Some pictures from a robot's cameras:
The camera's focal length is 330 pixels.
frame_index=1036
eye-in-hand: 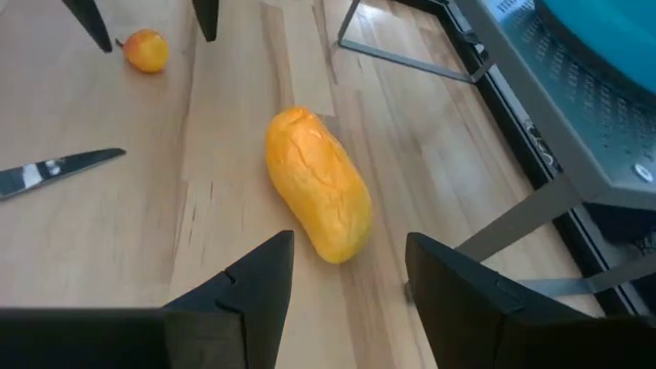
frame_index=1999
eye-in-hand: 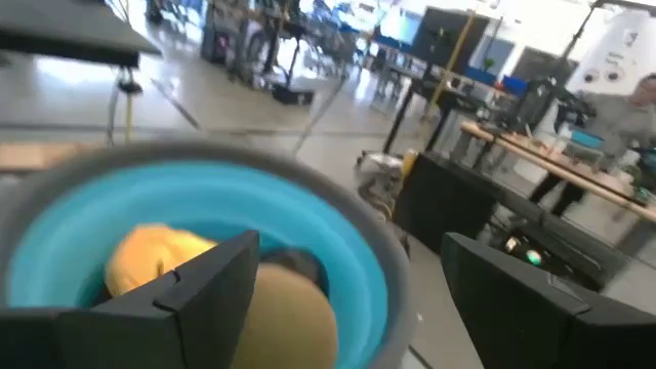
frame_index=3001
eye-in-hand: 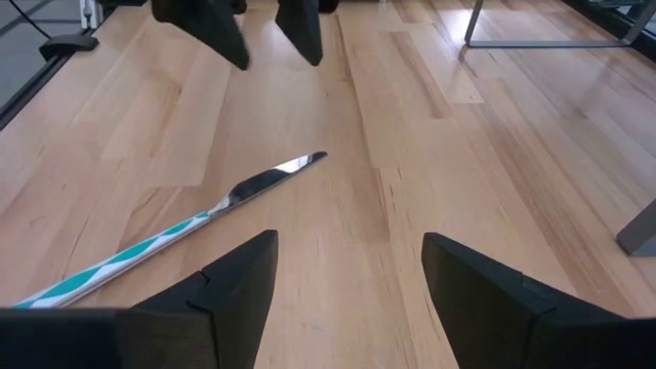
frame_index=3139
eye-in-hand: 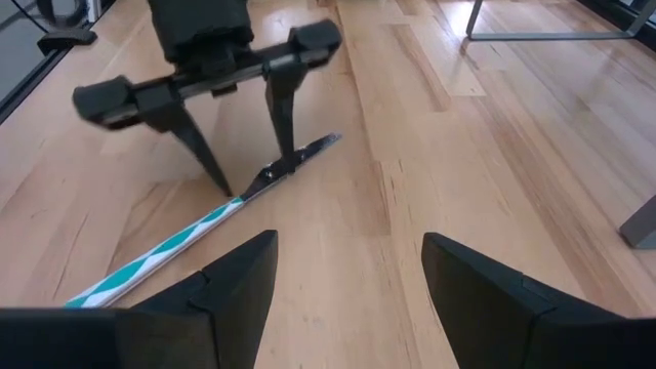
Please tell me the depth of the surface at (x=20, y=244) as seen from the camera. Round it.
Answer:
22 cm
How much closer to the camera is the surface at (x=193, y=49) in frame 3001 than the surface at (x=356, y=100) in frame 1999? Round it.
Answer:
468 cm
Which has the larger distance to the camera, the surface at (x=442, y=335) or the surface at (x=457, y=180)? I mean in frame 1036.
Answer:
The surface at (x=457, y=180)
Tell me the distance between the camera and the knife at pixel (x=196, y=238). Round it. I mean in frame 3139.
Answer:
23 cm
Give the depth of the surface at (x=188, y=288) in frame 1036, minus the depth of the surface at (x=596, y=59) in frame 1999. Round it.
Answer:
-277 cm
